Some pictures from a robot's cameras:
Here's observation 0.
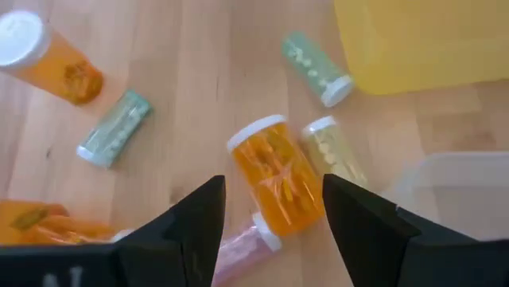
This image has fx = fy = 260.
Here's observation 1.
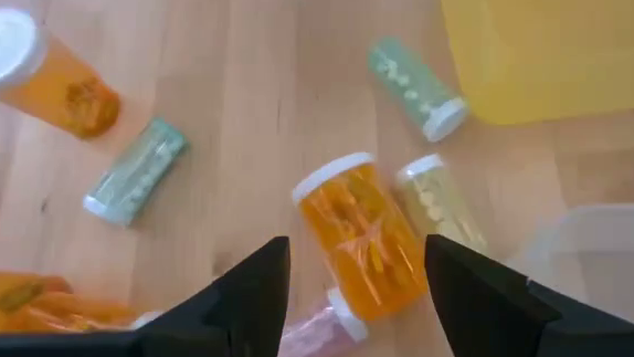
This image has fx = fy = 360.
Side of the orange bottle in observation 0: left.
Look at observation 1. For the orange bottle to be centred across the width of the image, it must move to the right.
